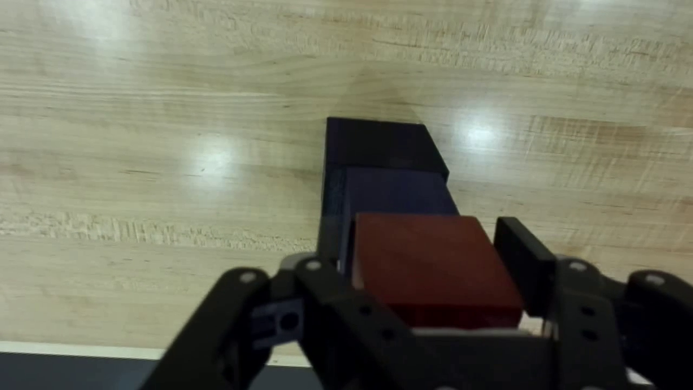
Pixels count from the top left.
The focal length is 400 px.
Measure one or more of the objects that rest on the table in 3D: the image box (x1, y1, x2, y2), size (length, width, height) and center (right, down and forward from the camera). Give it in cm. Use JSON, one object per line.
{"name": "black block", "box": [325, 118, 449, 181], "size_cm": [6.5, 0.8, 6.4], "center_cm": [2.1, -3.4, 23.8]}

